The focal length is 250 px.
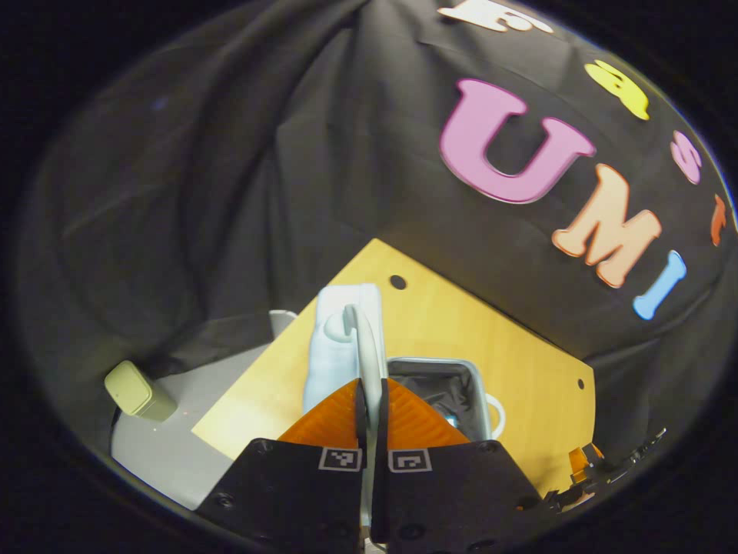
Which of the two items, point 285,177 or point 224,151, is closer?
point 224,151

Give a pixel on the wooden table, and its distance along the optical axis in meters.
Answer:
(439,323), 0.608 meters

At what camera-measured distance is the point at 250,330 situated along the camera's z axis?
0.969 m

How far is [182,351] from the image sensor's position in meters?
0.707

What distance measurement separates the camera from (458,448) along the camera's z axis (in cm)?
6.3

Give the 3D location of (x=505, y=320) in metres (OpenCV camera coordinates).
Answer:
(0.435, 0.157, 0.688)

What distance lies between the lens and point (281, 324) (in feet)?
3.764

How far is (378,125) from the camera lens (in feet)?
1.747

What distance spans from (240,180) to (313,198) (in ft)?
0.819

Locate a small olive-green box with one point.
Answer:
(138, 390)

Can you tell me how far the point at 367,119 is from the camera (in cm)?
53.0

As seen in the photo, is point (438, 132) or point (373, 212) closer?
point (438, 132)

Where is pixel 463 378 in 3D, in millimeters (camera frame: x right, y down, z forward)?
(184, 227, 419)

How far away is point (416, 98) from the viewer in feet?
1.454

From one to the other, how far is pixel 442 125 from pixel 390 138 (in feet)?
0.468

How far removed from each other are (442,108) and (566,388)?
1.005 m

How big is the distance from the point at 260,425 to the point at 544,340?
87.1 cm

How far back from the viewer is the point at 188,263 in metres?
0.595

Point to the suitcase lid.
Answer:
(347, 338)
